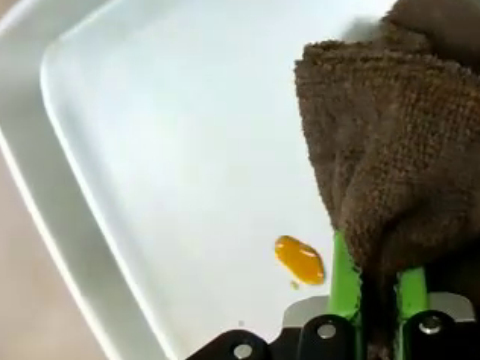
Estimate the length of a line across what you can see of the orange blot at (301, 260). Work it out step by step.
Real size ~ 2.4 cm
Edge pixels: (281, 235), (321, 285)
Apparent size = sqrt((321 - 281)**2 + (285 - 235)**2) = 64 px
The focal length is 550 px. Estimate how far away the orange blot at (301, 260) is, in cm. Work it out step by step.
Distance = focal length * real size / apparent size = 550 * 2.4 / 64 = 20.6 cm
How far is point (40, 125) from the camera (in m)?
0.26
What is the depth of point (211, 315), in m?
0.24
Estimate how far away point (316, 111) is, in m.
0.14
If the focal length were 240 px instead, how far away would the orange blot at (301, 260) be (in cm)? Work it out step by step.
Distance = focal length * real size / apparent size = 240 * 2.4 / 64 = 9.0 cm
